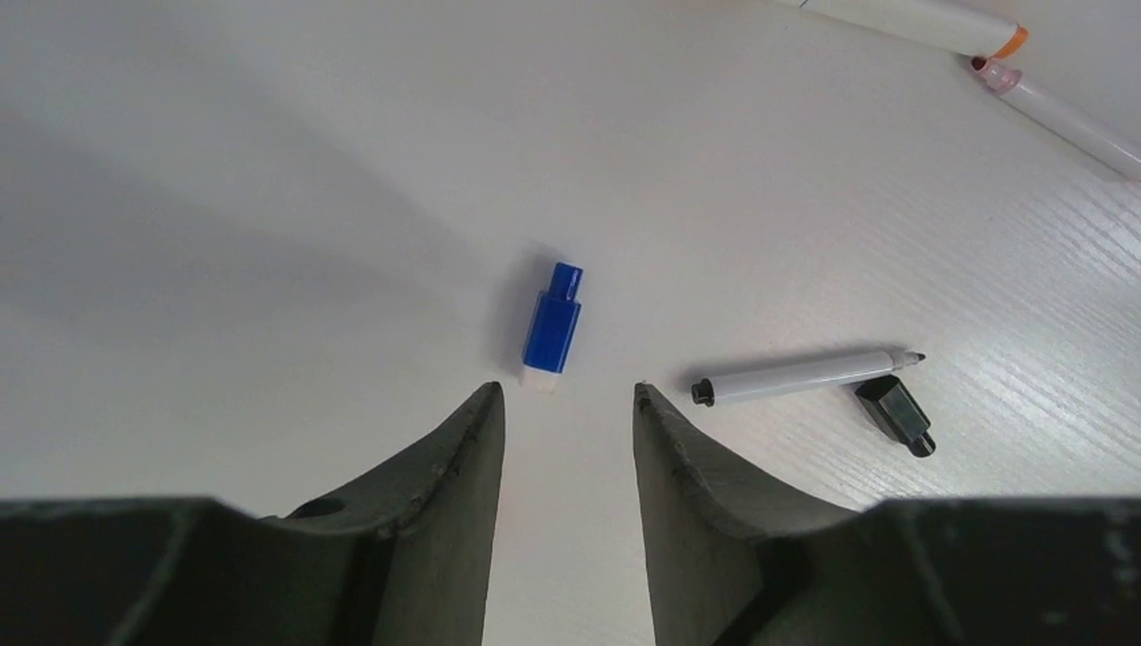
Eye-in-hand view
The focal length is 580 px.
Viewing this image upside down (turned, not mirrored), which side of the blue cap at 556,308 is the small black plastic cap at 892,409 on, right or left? left
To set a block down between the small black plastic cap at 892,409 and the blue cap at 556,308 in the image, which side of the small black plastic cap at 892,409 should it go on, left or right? left
